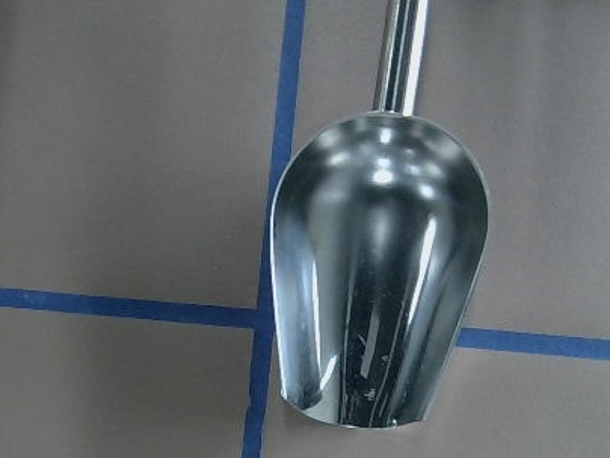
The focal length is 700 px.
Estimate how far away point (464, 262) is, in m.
0.316
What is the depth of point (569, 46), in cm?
34.7
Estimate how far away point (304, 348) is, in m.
0.335
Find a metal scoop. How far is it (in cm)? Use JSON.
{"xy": [381, 286], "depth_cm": 32.5}
